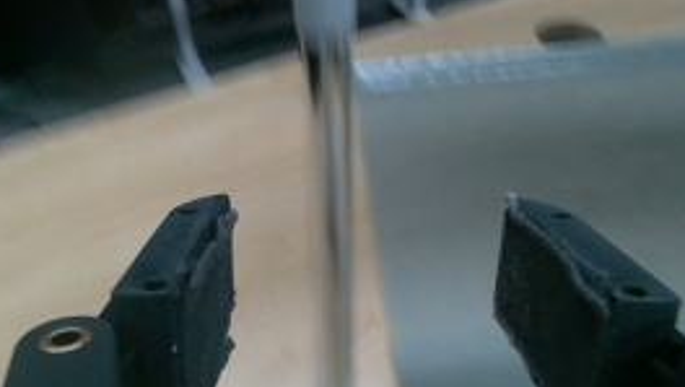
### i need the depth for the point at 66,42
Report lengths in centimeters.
141.0 centimeters

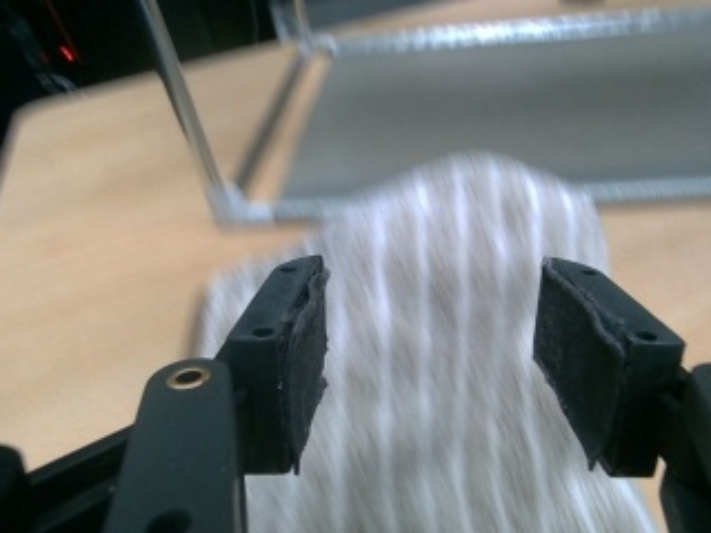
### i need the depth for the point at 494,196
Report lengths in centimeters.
17.0 centimeters

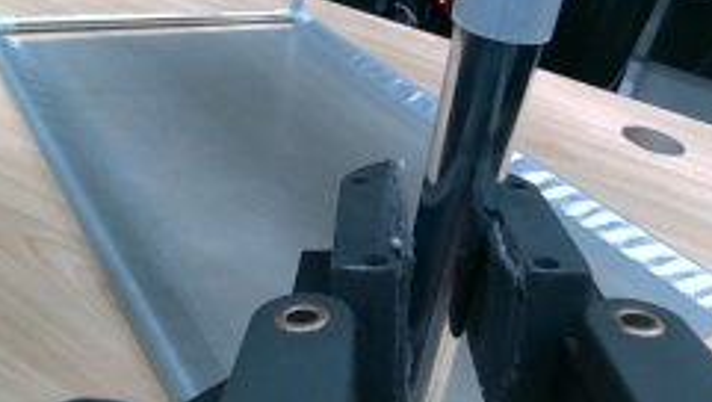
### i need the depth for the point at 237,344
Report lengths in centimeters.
25.0 centimeters

